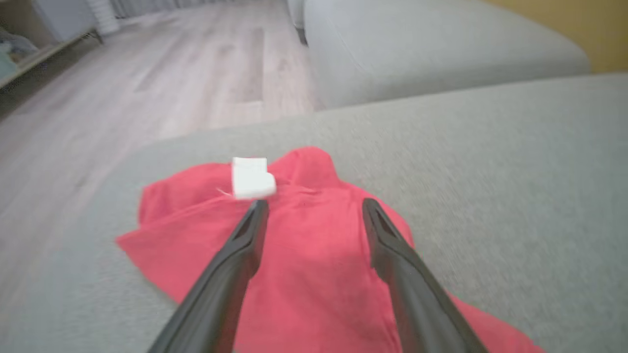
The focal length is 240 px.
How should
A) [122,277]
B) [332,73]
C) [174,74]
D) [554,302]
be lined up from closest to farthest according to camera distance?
1. [554,302]
2. [122,277]
3. [332,73]
4. [174,74]

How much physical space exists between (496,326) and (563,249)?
104mm

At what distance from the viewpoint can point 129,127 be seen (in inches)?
40.62

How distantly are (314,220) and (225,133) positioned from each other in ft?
0.749

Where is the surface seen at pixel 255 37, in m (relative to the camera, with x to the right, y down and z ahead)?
(-0.431, -1.100, 1.723)

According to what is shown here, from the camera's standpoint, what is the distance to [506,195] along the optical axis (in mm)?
200

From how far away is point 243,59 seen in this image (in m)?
1.448

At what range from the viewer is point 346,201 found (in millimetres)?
157

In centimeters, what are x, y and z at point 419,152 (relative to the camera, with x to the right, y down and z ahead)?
(10.9, -3.6, 24.8)

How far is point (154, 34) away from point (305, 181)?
2.651 m

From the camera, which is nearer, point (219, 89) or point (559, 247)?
point (559, 247)

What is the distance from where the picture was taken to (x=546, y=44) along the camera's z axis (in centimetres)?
50.1

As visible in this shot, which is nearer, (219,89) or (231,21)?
(219,89)

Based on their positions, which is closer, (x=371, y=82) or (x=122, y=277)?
(x=122, y=277)

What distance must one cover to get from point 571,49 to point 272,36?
1668 millimetres

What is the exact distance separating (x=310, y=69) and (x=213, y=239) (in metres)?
1.300

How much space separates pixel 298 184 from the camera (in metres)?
0.168

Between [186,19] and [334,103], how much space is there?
2.519 metres

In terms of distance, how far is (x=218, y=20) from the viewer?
2.116 meters

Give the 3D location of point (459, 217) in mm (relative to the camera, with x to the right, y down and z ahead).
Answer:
(117, 24, 191)

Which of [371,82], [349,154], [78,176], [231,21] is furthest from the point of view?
[231,21]

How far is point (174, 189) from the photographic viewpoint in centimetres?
16.7

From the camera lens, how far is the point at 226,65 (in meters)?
1.395
